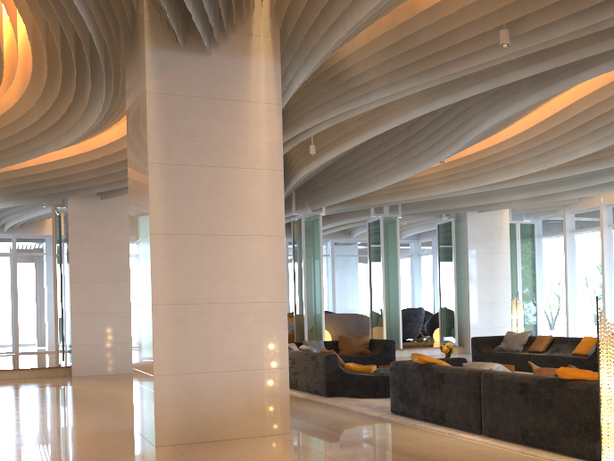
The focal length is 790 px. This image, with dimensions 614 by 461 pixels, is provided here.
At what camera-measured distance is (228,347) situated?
7.30 meters

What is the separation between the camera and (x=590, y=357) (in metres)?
11.6

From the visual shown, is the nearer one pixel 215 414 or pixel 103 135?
pixel 215 414

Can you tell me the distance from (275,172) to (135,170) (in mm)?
1389

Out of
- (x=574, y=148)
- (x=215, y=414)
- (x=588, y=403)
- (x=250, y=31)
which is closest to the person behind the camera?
(x=588, y=403)

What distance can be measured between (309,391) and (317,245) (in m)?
7.89

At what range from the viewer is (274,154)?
7652mm

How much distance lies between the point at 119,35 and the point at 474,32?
343 cm

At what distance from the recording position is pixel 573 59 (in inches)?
301

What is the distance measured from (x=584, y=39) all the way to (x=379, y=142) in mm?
6039

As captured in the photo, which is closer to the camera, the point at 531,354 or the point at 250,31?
the point at 250,31

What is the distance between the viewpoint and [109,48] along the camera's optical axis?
25.5ft

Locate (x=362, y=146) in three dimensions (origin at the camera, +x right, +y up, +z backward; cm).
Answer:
(100, 149, -1419)

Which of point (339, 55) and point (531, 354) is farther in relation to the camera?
point (531, 354)

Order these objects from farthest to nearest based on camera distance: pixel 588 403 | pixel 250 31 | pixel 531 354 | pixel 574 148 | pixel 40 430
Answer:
1. pixel 531 354
2. pixel 574 148
3. pixel 40 430
4. pixel 250 31
5. pixel 588 403

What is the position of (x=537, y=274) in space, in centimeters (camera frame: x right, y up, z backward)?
(612, -115, -2056)

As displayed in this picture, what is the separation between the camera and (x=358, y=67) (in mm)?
8899

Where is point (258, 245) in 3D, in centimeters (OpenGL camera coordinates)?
(-45, -14, -751)

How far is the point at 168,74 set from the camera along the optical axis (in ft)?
24.2

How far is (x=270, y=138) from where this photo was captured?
25.1ft

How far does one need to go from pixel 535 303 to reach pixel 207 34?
1528cm

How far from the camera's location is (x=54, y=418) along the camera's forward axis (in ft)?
30.6

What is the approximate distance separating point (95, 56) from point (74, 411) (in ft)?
14.1
